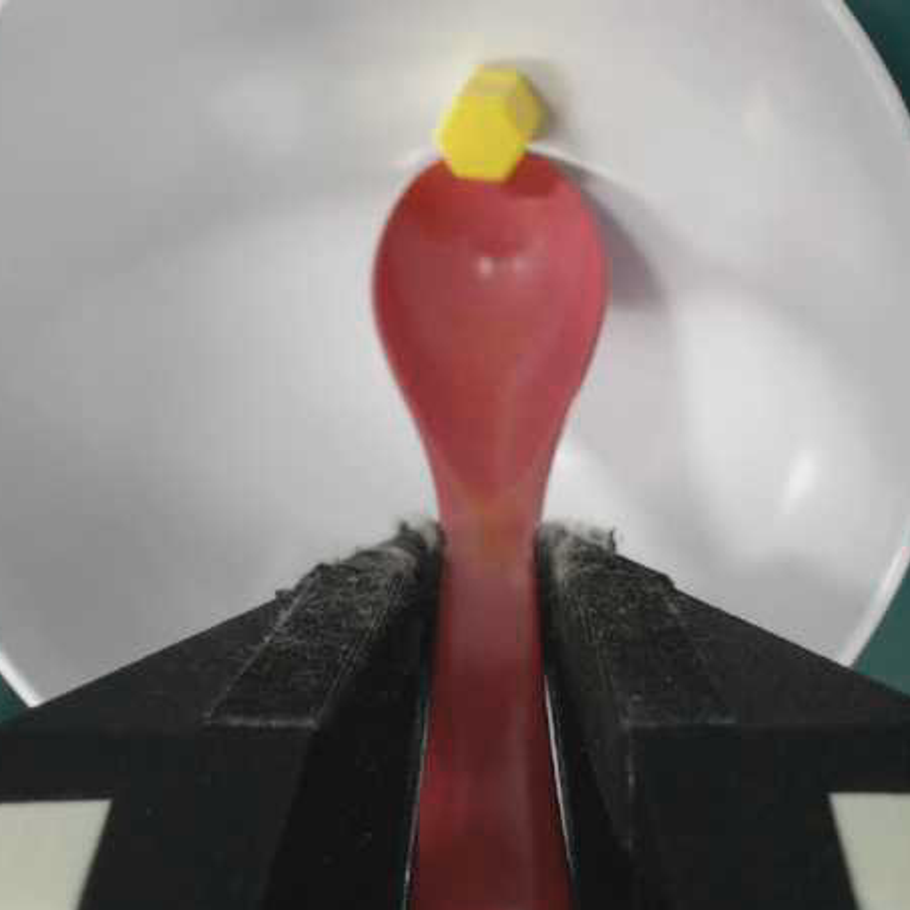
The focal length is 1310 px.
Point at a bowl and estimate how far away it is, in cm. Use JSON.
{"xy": [117, 402], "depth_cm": 22.7}
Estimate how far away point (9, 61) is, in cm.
19.4
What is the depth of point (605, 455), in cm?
23.8
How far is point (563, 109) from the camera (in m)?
0.228
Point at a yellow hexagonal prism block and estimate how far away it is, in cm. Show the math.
Pixel: (491, 119)
Edges: (453, 96), (525, 151)
Size in the image = √((525 - 453)² + (151 - 96)²) = 91 px
Real size ≈ 1.4 cm
Depth = focal length · real size / size in the image = 1310 · 1.4 / 91 = 20.2 cm
